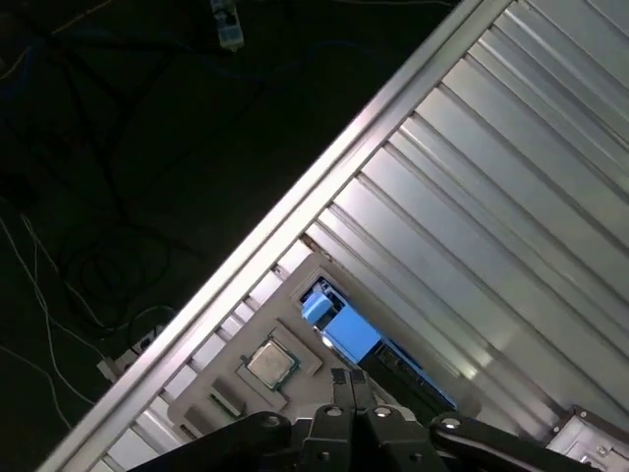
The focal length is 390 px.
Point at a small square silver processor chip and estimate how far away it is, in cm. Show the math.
Pixel: (269, 364)
Edges: (256, 351), (285, 376)
Apparent span = √((285 - 256)² + (376 - 351)²) = 38 px
Actual span ≈ 3.4 cm
Distance from the camera = focal length × actual span / apparent span = 390 × 3.4 / 38 = 34.9 cm
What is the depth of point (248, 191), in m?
1.201
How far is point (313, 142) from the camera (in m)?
1.214
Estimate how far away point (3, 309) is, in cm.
118.7
